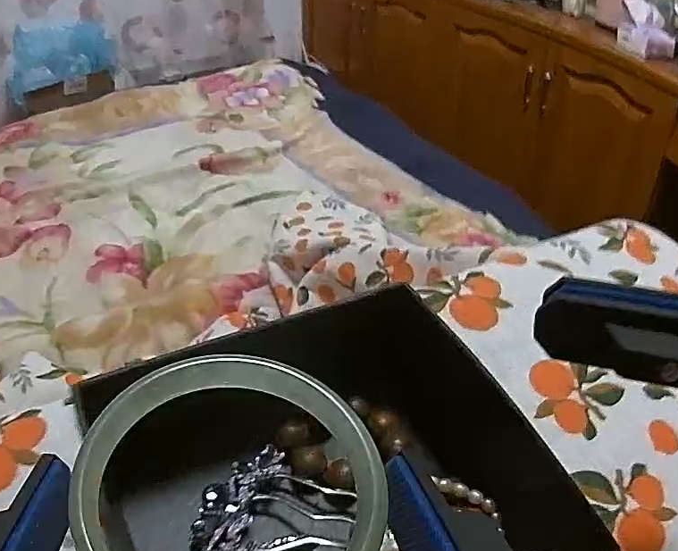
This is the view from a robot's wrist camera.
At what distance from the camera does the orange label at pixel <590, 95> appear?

Not found

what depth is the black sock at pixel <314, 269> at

Black sock not visible

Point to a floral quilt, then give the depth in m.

<53, 213>, 0.827 m

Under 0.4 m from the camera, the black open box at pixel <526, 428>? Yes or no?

Yes

